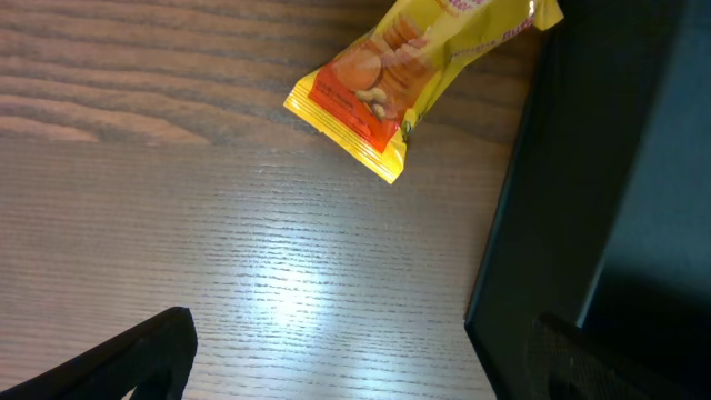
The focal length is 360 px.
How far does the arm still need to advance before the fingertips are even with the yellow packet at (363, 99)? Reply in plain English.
Approx. 0.091 m.
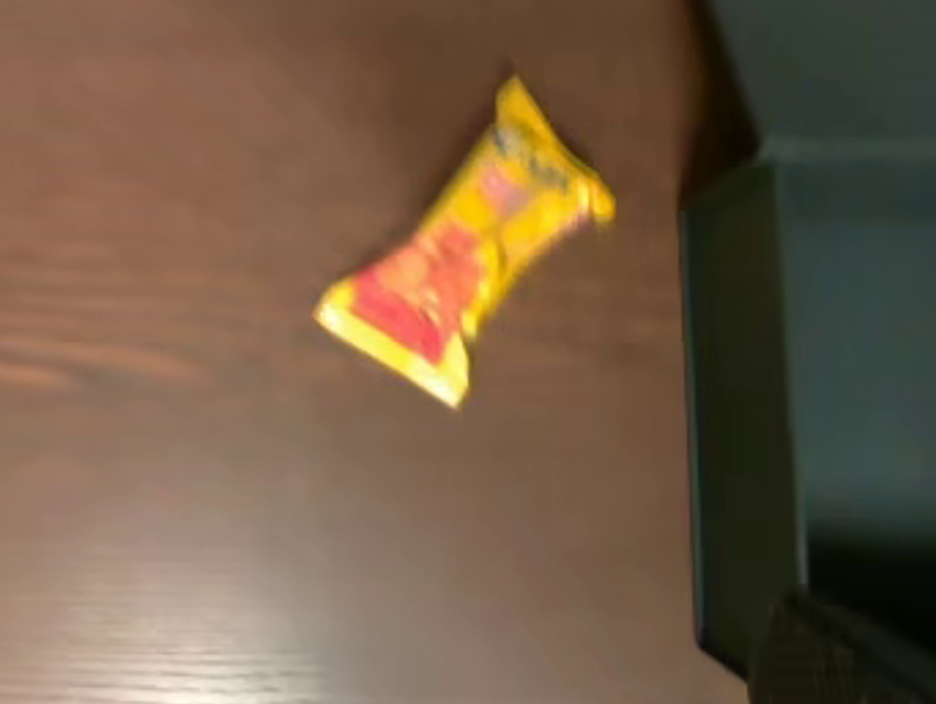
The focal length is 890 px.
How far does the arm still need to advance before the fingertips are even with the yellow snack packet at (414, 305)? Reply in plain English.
Approx. 0.238 m.
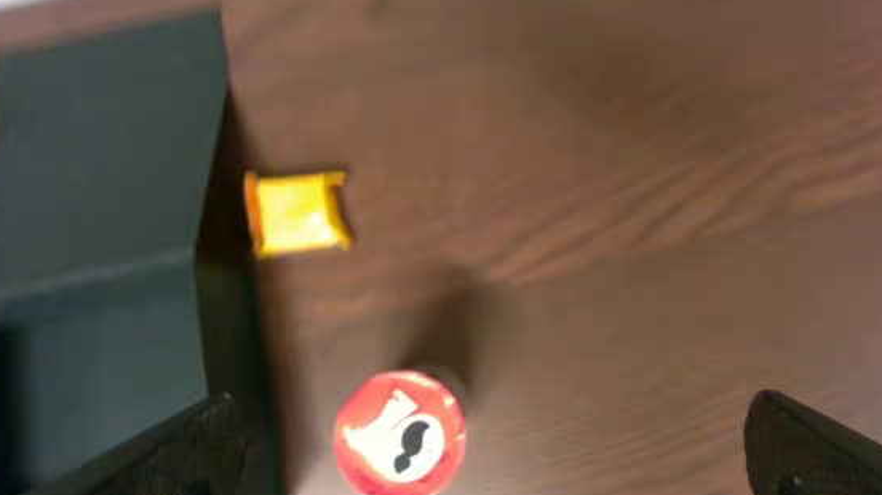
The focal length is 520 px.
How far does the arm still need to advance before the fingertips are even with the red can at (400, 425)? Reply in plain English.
Approx. 0.146 m.
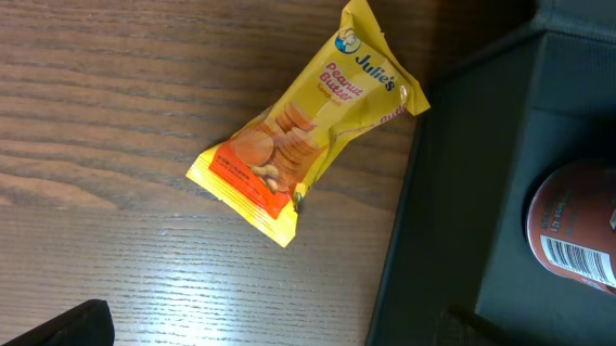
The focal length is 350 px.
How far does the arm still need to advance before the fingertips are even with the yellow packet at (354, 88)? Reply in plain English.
Approx. 0.100 m.
